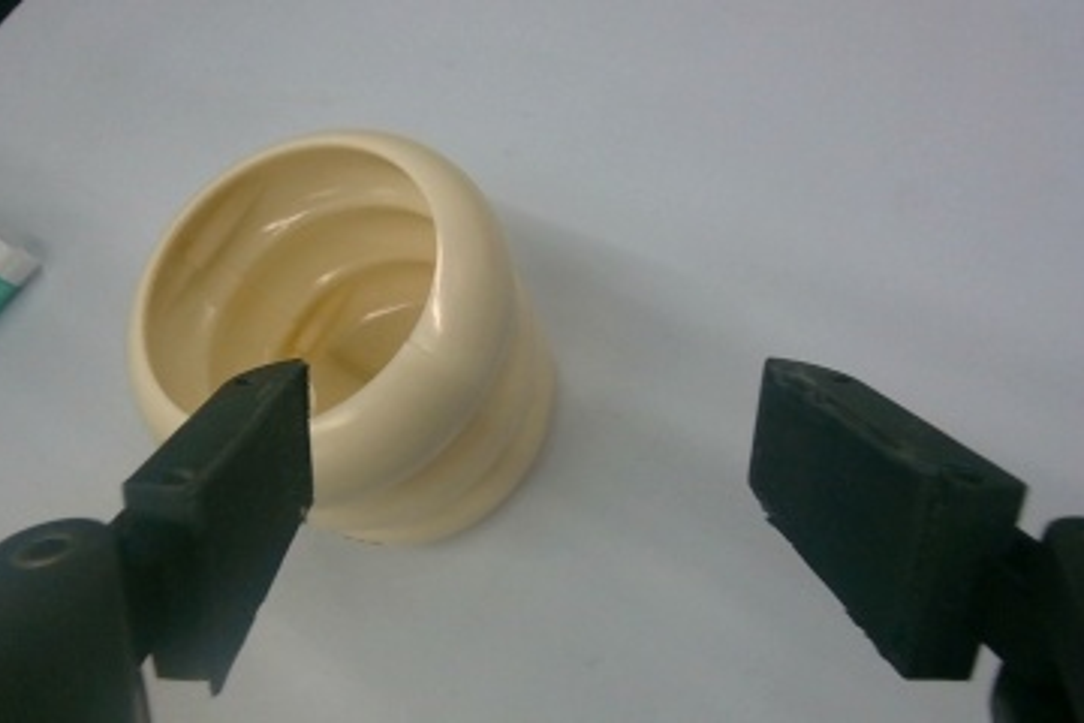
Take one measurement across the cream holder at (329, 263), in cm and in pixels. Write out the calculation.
Real span ≈ 12.1 cm
Edges: (173, 226), (543, 433)
Apparent span = √((543 − 173)² + (433 − 226)²) = 424 px
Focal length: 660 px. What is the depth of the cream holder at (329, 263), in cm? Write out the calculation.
Distance from the camera = focal length × real span ÷ apparent span = 660 × 12.1 ÷ 424 = 18.8 cm
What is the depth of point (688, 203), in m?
0.246
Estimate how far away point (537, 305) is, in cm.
24.6
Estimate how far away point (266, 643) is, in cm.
22.3
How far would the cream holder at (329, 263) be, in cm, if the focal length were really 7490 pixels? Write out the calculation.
Distance from the camera = focal length × real span ÷ apparent span = 7490 × 12.1 ÷ 424 = 213.7 cm
